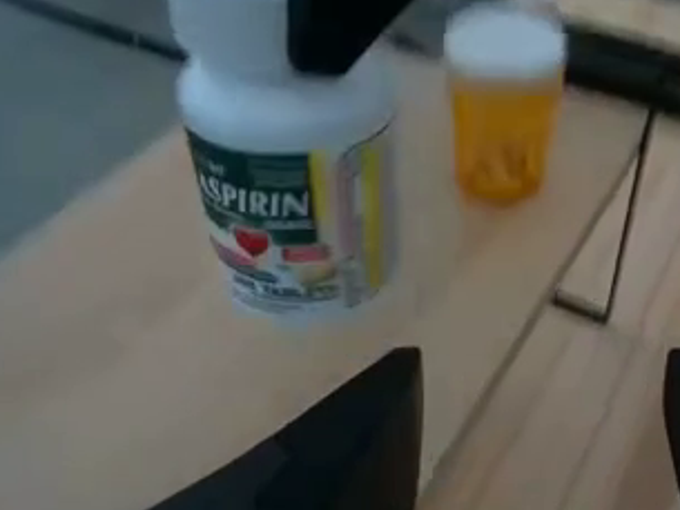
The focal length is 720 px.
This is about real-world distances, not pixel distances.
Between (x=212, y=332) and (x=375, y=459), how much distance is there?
204 millimetres

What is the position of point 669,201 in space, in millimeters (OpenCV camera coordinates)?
(237, -39, 487)

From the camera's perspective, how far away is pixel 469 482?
0.372 meters

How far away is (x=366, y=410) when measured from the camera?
0.082m

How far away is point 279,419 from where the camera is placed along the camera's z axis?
0.244 meters

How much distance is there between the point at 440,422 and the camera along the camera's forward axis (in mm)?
234

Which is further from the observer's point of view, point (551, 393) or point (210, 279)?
point (551, 393)

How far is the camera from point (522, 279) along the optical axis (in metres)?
0.269

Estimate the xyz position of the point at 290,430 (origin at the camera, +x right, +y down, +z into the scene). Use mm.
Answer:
(-5, 19, 79)

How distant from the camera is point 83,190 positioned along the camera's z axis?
1964mm

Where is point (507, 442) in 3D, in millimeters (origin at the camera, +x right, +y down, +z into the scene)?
(91, 102, 383)

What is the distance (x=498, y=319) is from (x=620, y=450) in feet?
0.542

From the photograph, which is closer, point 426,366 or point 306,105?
point 306,105

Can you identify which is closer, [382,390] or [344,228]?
[382,390]

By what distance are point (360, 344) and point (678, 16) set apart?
0.564 meters

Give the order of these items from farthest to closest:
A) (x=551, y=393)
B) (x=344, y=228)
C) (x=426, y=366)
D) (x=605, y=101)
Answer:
(x=605, y=101) → (x=551, y=393) → (x=426, y=366) → (x=344, y=228)

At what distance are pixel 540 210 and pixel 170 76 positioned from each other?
2157mm

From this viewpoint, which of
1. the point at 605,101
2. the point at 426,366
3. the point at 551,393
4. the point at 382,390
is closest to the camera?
the point at 382,390

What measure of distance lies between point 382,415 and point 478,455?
1.055ft

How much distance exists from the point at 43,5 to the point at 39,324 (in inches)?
105.99

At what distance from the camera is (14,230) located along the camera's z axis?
6.177 feet

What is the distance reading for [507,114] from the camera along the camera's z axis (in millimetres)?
264

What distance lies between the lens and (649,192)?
0.496 meters
